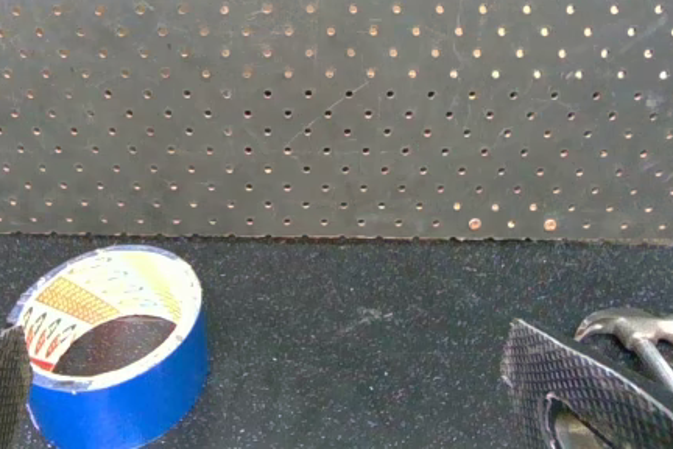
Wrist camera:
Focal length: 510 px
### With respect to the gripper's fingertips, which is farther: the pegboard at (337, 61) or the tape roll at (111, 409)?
The pegboard

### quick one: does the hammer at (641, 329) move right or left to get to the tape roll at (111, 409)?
Left

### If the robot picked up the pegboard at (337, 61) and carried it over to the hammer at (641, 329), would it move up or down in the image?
Down

